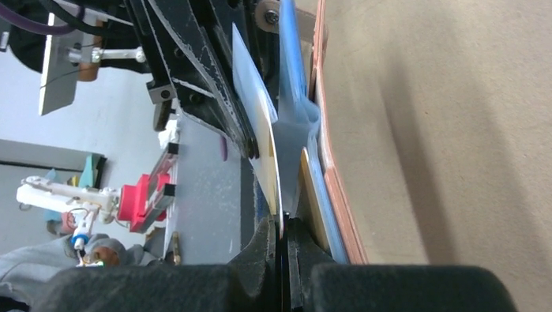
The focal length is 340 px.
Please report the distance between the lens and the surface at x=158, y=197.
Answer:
0.883 m
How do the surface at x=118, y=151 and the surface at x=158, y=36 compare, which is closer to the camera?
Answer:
the surface at x=158, y=36
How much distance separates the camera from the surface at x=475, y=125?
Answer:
0.183 m
